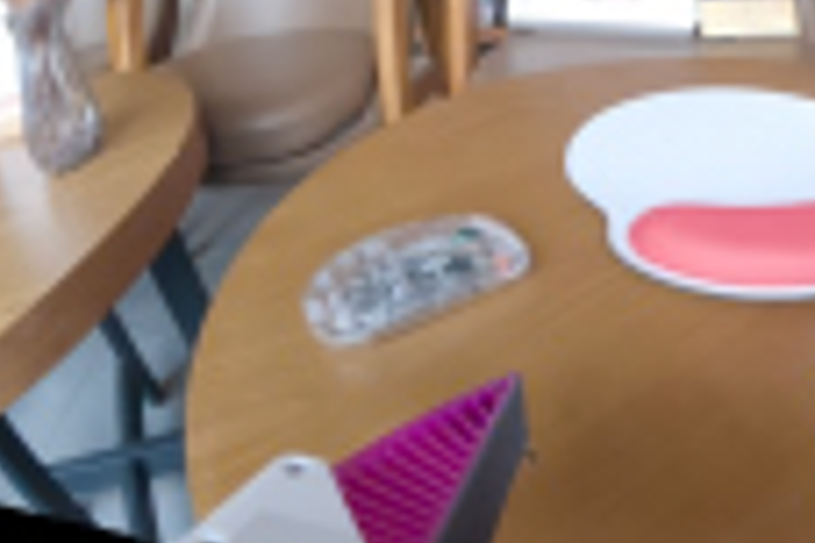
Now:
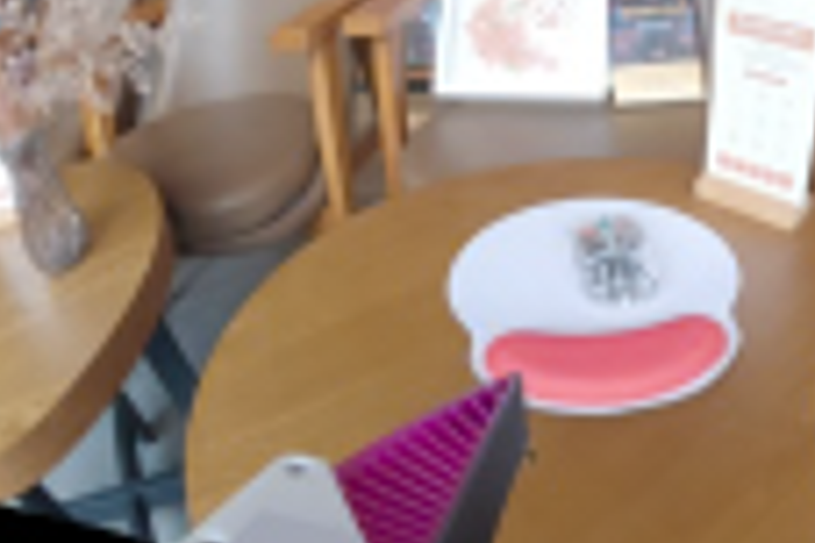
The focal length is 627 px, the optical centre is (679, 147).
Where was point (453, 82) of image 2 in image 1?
[528, 8]
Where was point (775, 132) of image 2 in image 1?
out of view
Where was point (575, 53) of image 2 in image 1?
out of view
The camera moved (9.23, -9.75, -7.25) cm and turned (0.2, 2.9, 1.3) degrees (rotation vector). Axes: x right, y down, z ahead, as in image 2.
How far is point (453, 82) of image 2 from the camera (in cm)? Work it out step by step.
Match in image 1: (528, 8)
Lens distortion: too large to triangulate
Depth by eye ≈ 101.3 cm
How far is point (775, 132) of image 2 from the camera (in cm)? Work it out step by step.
Match in image 1: out of view, so can't triangulate
Depth by eye ≈ 56.2 cm
